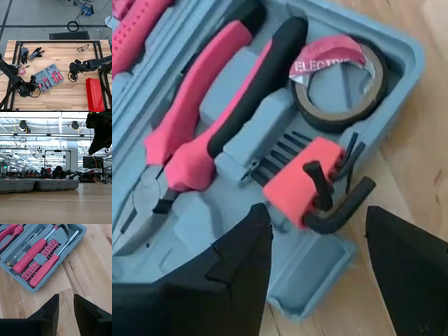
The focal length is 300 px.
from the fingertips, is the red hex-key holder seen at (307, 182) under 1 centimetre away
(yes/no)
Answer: No.
